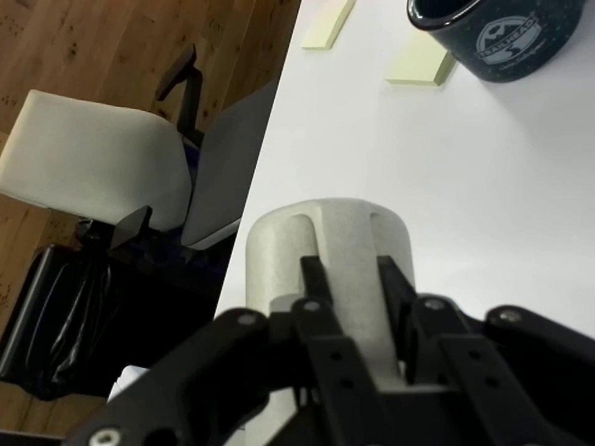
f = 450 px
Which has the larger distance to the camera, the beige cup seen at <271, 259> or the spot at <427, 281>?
spot at <427, 281>
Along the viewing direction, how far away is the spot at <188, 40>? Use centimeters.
241.4
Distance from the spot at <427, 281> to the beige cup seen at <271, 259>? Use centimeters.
24.7
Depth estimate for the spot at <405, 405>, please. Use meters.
0.093
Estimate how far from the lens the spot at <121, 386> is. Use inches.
16.6
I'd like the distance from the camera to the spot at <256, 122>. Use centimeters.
143.0
